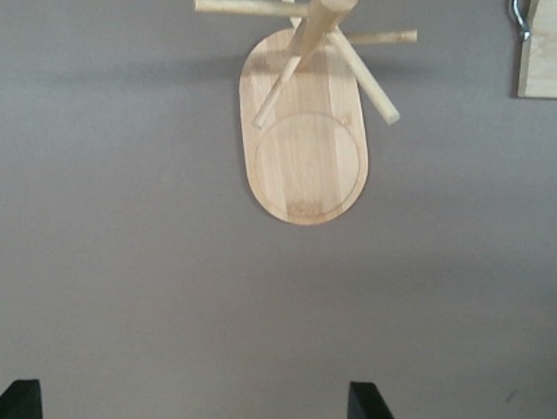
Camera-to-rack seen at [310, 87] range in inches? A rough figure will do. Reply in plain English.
23 inches, roughly.
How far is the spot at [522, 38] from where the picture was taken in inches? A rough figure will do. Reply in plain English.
Looks like 23 inches.
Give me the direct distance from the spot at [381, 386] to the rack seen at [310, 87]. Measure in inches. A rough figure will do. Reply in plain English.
It comes to 14 inches.
